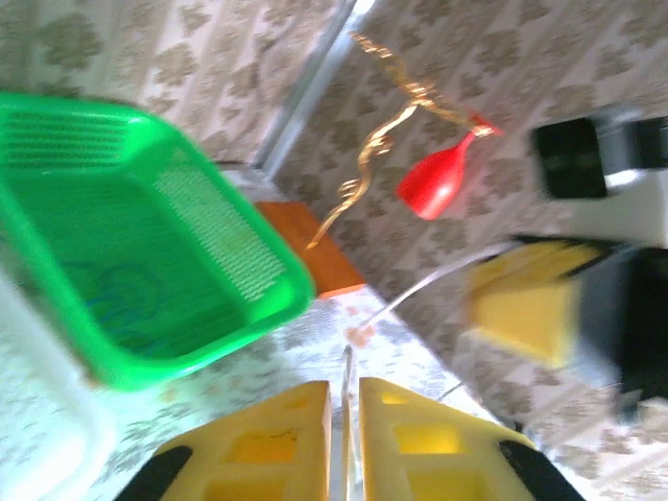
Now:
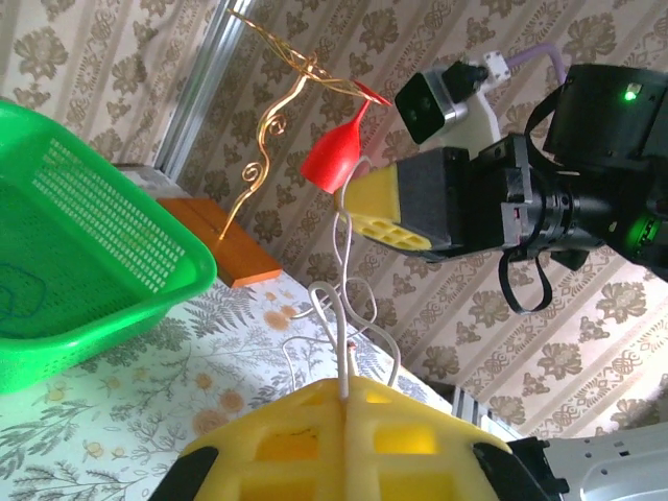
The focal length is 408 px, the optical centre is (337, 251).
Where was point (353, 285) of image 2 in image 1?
[432, 306]
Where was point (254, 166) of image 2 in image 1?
[353, 183]
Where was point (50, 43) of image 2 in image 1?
[183, 56]
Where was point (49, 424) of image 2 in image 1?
[163, 423]
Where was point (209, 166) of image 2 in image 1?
[304, 169]
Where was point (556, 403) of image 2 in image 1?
[636, 467]
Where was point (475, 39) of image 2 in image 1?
[605, 71]
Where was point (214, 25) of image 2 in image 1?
[328, 35]
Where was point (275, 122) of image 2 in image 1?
[379, 144]
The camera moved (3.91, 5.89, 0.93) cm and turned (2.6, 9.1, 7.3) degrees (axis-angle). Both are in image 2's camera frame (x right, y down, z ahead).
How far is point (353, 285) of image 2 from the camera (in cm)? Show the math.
Same point in image 1: (432, 306)
Lens distortion: small
With the camera's turn undone = (432, 306) rotated by (-2.6, -9.1, -7.3) degrees = (373, 315)
Disparity in y = 315 - 285 = 30 px
Pixels from centre = 315 - 251 = 64 px
Depth = (focal length * move down - pixels from centre * move ahead) / disparity = (408 * 5.89 - 64 * 0.93) / 30 = (2403.12 - 59.52) / 30 = 2343.6 / 30 = 78.1 cm
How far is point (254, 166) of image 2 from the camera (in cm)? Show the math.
Same point in image 1: (353, 183)
Lens distortion: small
With the camera's turn undone = (353, 183) rotated by (-2.6, -9.1, -7.3) degrees = (281, 204)
Disparity in y = 204 - 166 = 38 px
Pixels from centre = 204 - 251 = -47 px
Depth = (focal length * move down - pixels from centre * move ahead) / disparity = (408 * 5.89 - (-47) * 0.93) / 38 = (2403.12 - (-43.71)) / 38 = 2446.83 / 38 = 64.4 cm
